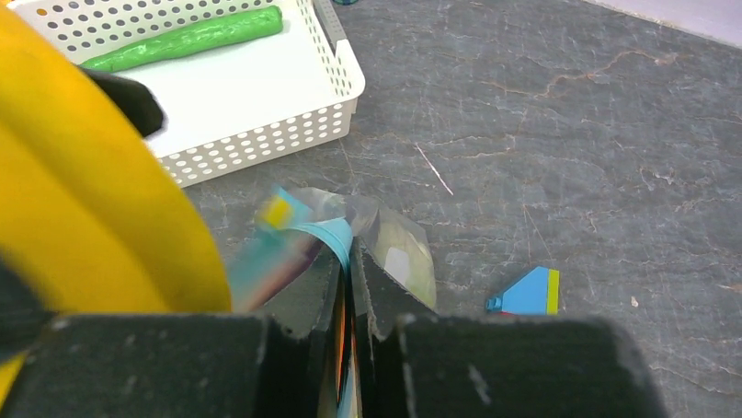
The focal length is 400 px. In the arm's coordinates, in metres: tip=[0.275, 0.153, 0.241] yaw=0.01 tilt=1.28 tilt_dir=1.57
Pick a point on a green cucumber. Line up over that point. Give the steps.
Green cucumber: pixel (247, 26)
Spot straight below the gripper: (338, 314)
Offset right in the picture ~ -0.106 m
Offset up in the picture ~ 0.309 m
Picture right, in the arm's axes = (cos(yaw), sin(yaw)) = (cos(0.01), sin(0.01)) = (1.000, 0.010)
Picture up, in the arm's axes = (-sin(yaw), cos(yaw)) = (-0.010, 1.000)
Move = offset right * picture right + offset up * picture up = -0.106 * (1.000, 0.010) + 0.309 * (-0.010, 1.000) = (-0.109, 0.308) m
Target = tip + move = (0.275, 0.153) + (-0.109, 0.308) = (0.166, 0.461) m
Distance to move = sqrt((-0.109)**2 + 0.308**2) = 0.327 m
Already lined up (within 0.02 m)? 0.327 >= 0.02, so no
